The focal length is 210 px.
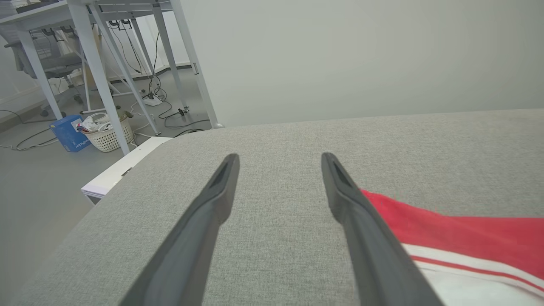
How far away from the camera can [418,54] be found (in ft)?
1.672

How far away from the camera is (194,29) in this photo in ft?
1.879

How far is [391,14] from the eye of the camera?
47.2 centimetres

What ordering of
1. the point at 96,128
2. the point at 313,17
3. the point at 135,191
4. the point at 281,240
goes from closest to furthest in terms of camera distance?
the point at 281,240, the point at 135,191, the point at 313,17, the point at 96,128

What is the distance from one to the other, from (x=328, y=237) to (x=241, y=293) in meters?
0.095

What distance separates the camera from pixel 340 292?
16.7 centimetres

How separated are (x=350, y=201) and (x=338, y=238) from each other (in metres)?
0.148

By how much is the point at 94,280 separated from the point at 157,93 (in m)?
2.170

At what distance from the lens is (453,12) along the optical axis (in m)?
0.446

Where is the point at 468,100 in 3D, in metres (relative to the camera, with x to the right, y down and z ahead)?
(0.543, -0.124, 0.549)

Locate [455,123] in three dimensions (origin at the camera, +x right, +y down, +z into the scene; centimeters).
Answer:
(31.5, -3.8, 34.5)

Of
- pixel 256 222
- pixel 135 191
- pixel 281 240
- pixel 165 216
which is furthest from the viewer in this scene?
pixel 135 191

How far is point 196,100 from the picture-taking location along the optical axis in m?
1.795

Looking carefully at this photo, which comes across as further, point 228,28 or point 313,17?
point 228,28

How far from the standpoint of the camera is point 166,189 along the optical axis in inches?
12.22

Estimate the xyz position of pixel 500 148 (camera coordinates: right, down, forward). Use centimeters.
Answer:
(31.3, 0.4, 26.7)

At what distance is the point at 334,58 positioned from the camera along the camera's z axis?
1.811 ft

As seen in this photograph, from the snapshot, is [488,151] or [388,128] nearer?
[488,151]

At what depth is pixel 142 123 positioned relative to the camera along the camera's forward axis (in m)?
1.500

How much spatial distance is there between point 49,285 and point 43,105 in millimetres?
3058

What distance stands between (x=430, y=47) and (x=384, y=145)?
377mm

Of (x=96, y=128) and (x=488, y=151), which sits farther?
(x=96, y=128)

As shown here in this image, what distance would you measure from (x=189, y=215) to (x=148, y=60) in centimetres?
285.1
